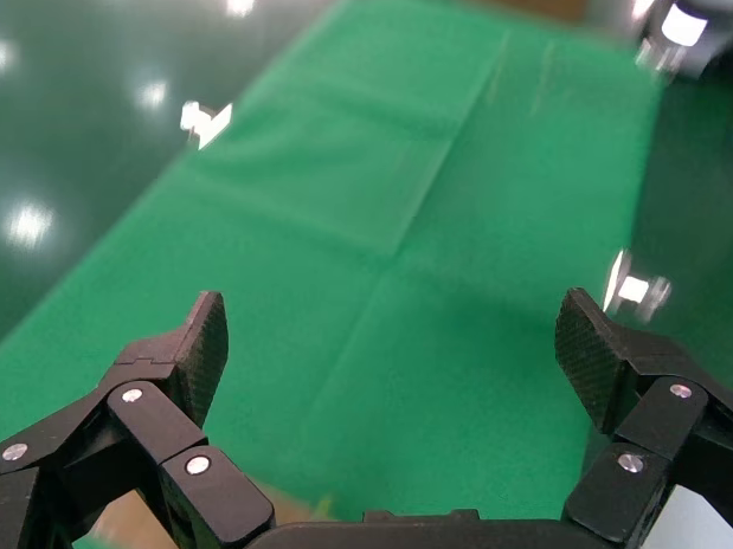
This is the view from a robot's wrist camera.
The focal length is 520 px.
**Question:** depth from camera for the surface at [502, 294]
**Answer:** The camera sees the surface at [502, 294] at a depth of 622 millimetres.

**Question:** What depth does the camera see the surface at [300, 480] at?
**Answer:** The scene depth at the surface at [300, 480] is 481 millimetres.

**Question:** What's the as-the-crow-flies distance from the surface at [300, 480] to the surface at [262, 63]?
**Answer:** The surface at [300, 480] and the surface at [262, 63] are 670 millimetres apart.

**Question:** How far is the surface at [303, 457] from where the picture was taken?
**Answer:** The surface at [303, 457] lies at roughly 493 millimetres from the camera.

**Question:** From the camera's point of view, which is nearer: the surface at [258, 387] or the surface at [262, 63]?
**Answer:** Measured from the camera, the closer of the surface at [258, 387] and the surface at [262, 63] is the surface at [258, 387].

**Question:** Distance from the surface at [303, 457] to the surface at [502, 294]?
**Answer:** As the crow flies, the surface at [502, 294] to the surface at [303, 457] is 300 millimetres.

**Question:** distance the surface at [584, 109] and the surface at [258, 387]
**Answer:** The surface at [258, 387] lies at a distance from the surface at [584, 109] of about 674 millimetres.

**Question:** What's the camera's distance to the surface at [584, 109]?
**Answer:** The surface at [584, 109] appears at a camera distance of 835 millimetres.

